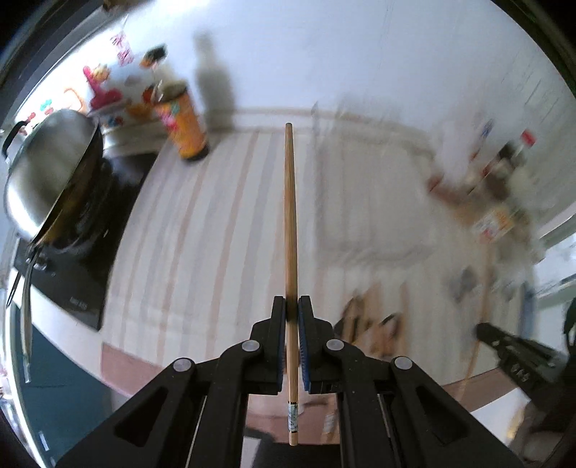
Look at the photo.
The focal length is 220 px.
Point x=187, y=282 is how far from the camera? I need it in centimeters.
~30cm
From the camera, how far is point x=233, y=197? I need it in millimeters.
~356mm
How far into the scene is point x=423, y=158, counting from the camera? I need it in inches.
~15in
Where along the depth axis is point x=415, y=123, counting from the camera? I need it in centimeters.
~34cm
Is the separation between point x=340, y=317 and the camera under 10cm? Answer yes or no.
no
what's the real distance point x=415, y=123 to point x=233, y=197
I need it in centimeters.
~39cm
